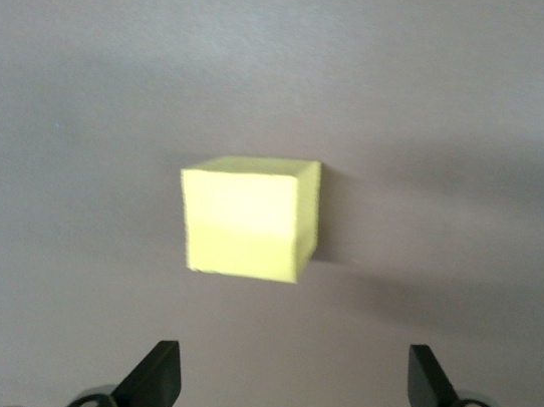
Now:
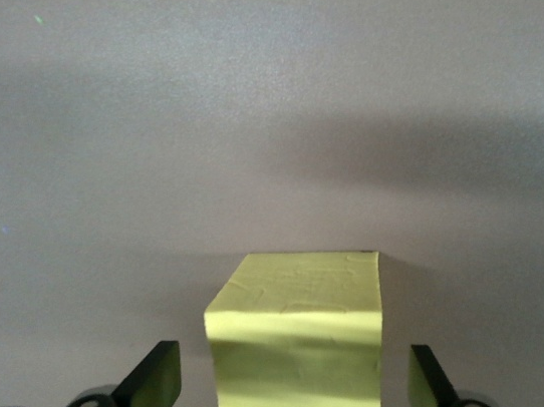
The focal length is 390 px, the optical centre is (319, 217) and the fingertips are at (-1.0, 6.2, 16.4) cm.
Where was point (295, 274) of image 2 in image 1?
[252, 163]
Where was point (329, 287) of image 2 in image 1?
[271, 168]
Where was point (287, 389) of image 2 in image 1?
[235, 226]
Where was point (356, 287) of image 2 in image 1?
[289, 169]
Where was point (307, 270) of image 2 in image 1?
[262, 162]
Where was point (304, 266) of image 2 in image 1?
[261, 161]
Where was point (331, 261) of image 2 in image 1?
[283, 161]
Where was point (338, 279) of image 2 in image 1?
[280, 167]
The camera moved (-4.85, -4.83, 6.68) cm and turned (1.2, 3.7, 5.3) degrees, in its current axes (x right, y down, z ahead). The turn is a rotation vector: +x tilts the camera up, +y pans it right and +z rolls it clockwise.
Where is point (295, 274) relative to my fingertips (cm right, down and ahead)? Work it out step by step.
Same point in image 1: (252, 163)
Lens distortion: small
Corrected for the turn = (252, 163) rotated by (-1.2, -3.7, -5.3) degrees = (222, 178)
Shift in y = 178 − 274 = -96 px
Pixels from centre = 178 − 217 = -39 px
Depth = (focal length × move down − pixels from centre × move ahead) ÷ shift = (390 × (-4.83) − (-39) × 6.68) ÷ (-96) = (-1883.7 − (-260.52)) ÷ (-96) = -1623.18 ÷ (-96) = 16.9 cm
Right of the camera = (x − centre x) × depth ÷ focal length = (295 − 319) × 16.9 ÷ 390 = -1.0 cm
Down from the camera = (y − centre y) × depth ÷ focal length = (274 − 217) × 16.9 ÷ 390 = 2.5 cm
From the fingertips = (right, down, depth) − fingertips = (-1.0, 2.5, 16.9) − (-1.0, 6.2, 16.4) = (0.0, -3.7, 0.5) cm
Between the fingers? no
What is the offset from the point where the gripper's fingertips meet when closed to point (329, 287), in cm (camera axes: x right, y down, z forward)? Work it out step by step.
Same point in image 1: (271, 168)
Lens distortion: small
Corrected for the turn = (271, 168) rotated by (-1.2, -3.7, -5.3) degrees = (241, 182)
Shift in y = 182 − 287 = -105 px
Pixels from centre = 182 − 217 = -35 px
Depth = (focal length × move down − pixels from centre × move ahead) ÷ shift = (390 × (-4.83) − (-35) × 6.68) ÷ (-105) = (-1883.7 − (-233.8)) ÷ (-105) = -1649.9 ÷ (-105) = 15.7 cm
Right of the camera = (x − centre x) × depth ÷ focal length = (329 − 319) × 15.7 ÷ 390 = 0.4 cm
Down from the camera = (y − centre y) × depth ÷ focal length = (287 − 217) × 15.7 ÷ 390 = 2.8 cm
From the fingertips = (right, down, depth) − fingertips = (0.4, 2.8, 15.7) − (-1.0, 6.2, 16.4) = (1.4, -3.4, -0.7) cm
Between the fingers? no
